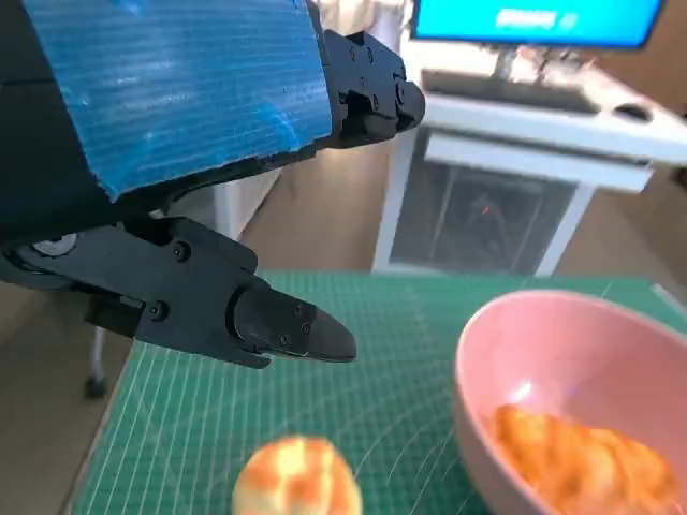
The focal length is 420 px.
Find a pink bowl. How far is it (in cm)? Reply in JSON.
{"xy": [573, 356], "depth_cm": 32.1}
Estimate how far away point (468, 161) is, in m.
0.924
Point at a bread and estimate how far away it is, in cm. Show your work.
Pixel: (296, 474)
Endpoints: (239, 475), (352, 475)
Span in pixels = 352 - 239 = 113 px
Real span: about 6.4 cm
Depth = focal length * real span / span in pixels = 420 * 6.4 / 113 = 23.8 cm
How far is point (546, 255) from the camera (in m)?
1.085
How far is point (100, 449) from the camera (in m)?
0.278
